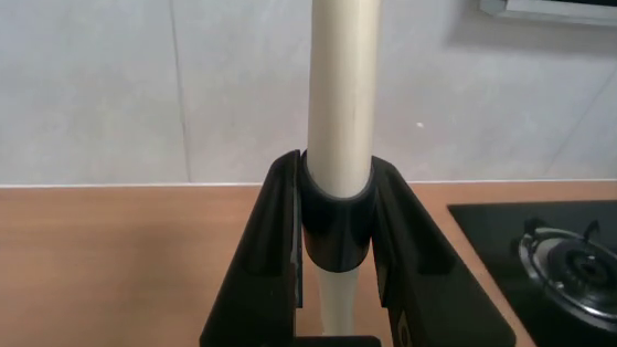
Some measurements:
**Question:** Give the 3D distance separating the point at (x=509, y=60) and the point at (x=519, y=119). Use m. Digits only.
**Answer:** 0.135

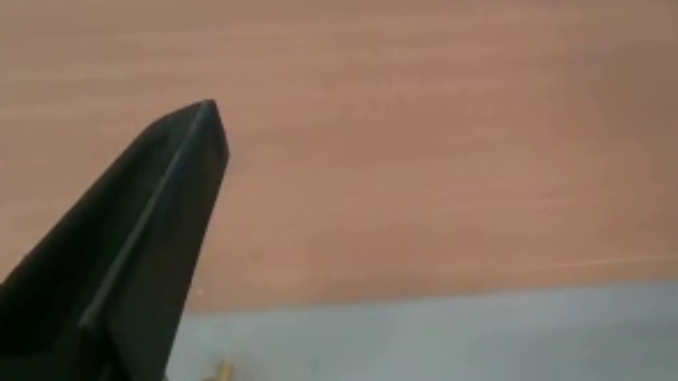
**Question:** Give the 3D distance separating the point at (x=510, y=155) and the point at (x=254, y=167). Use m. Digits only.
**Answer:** 0.151

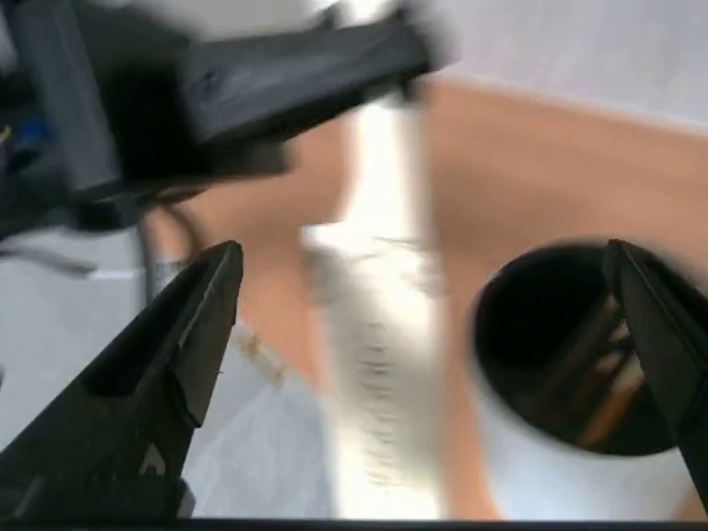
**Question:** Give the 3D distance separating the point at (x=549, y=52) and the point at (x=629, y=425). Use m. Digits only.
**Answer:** 0.657

